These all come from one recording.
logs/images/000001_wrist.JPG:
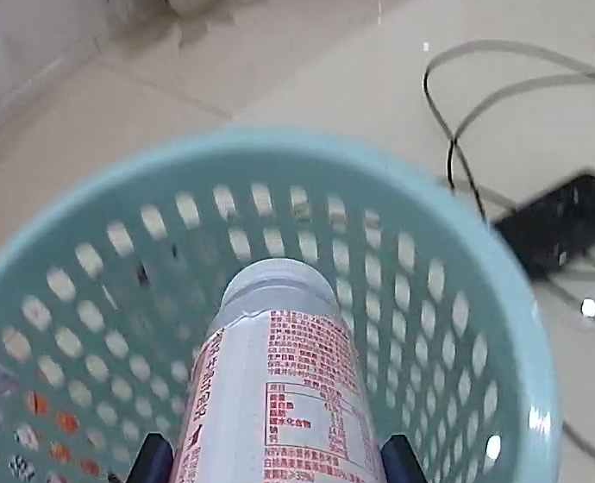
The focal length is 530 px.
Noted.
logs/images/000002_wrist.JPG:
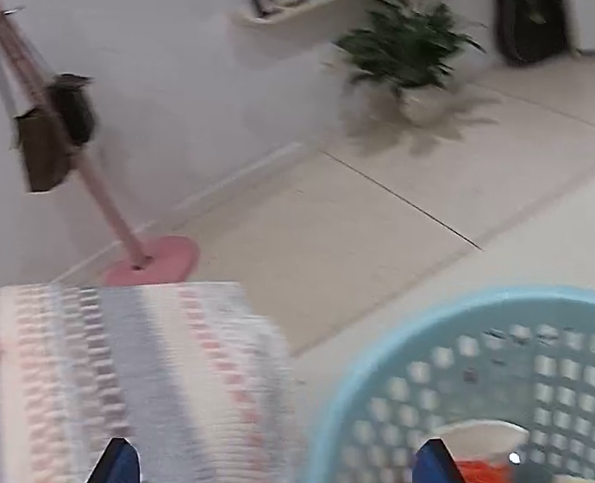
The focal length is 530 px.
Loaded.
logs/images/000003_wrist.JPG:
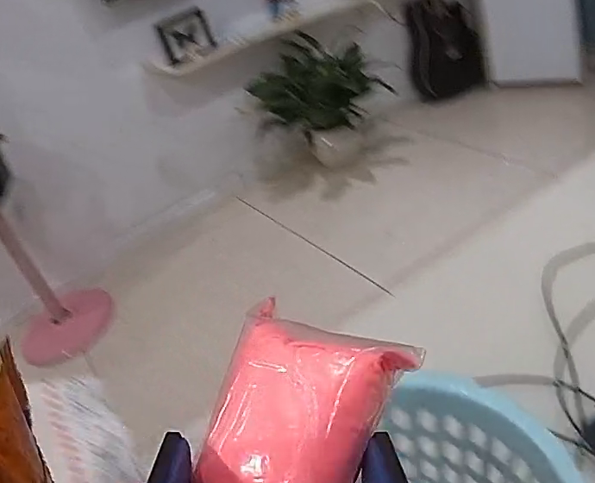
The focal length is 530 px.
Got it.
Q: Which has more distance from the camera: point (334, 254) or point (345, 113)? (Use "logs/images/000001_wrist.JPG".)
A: Point (345, 113) is farther.
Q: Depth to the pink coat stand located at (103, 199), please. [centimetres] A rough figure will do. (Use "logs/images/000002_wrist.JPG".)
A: Around 159 cm.
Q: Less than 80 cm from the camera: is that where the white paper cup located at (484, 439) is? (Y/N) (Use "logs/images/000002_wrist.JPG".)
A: Y
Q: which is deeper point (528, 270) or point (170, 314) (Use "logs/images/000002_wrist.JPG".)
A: Point (528, 270) is deeper.
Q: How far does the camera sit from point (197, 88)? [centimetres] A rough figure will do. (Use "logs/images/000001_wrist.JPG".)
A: About 147 cm.
